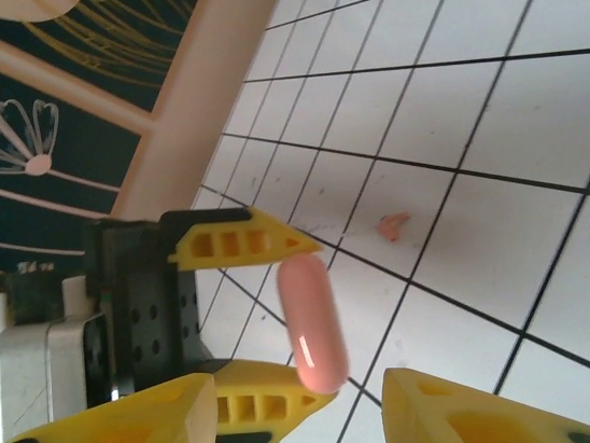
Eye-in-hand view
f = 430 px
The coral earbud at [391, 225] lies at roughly 38 cm from the camera.
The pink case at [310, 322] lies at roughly 17 cm from the camera.
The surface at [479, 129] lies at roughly 35 cm from the camera.
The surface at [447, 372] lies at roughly 31 cm from the camera.
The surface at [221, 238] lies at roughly 18 cm from the camera.
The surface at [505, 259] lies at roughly 30 cm from the camera.
